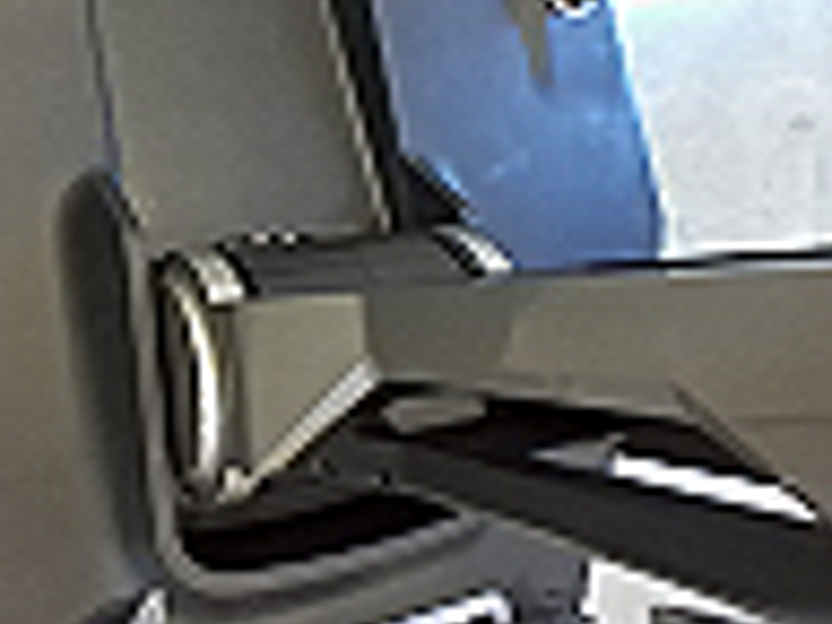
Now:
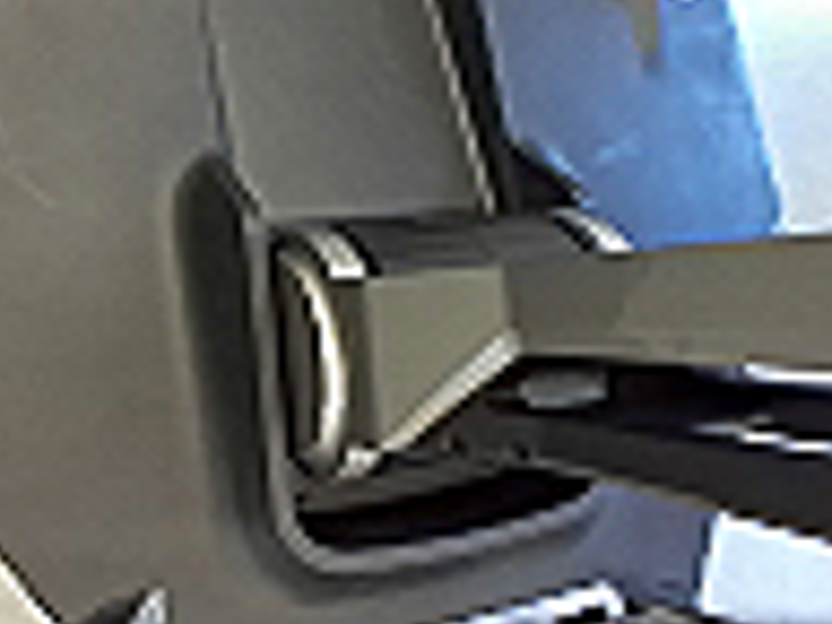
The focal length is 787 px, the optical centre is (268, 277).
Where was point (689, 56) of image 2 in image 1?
[576, 74]
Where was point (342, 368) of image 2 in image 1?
[218, 392]
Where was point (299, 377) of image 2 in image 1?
[179, 399]
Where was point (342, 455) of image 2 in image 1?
[220, 479]
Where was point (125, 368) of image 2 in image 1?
[3, 391]
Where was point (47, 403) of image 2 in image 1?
out of view
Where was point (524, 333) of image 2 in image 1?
[382, 360]
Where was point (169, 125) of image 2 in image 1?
[52, 140]
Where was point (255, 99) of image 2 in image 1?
[147, 113]
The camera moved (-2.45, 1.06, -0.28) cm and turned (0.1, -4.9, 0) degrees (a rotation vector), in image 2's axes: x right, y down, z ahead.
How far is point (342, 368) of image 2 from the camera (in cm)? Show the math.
Match in image 1: (218, 392)
Lens distortion: small
With the camera's turn undone = (218, 392) rotated by (-0.1, 4.9, 0) degrees = (285, 393)
Disparity in x = 285 − 342 = -57 px
Pixels from centre = 285 − 268 = 17 px
Depth = (focal length × move right − pixels from centre × move ahead) / disparity = (787 × (-2.45) − 17 × (-0.28)) / (-57) = (-1928.15 − (-4.76)) / (-57) = -1923.39 / (-57) = 33.7 cm
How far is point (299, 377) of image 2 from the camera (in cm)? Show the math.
Match in image 1: (179, 399)
Lens distortion: small
With the camera's turn undone = (179, 399) rotated by (-0.1, 4.9, 0) degrees = (247, 400)
Disparity in x = 247 − 299 = -52 px
Pixels from centre = 247 − 268 = -21 px
Depth = (focal length × move right − pixels from centre × move ahead) / disparity = (787 × (-2.45) − (-21) × (-0.28)) / (-52) = (-1928.15 − 5.88) / (-52) = -1934.03 / (-52) = 37.2 cm
